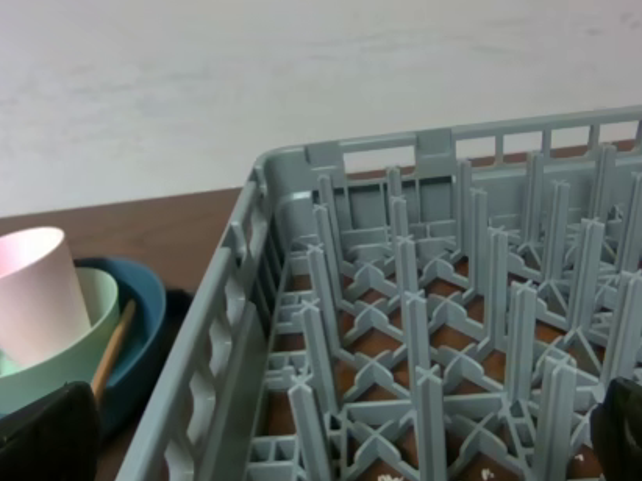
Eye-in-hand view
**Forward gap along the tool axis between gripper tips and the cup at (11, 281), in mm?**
Around 200mm forward.

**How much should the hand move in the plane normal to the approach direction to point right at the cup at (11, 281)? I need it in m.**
Move the gripper 0.205m left and 0.082m down.

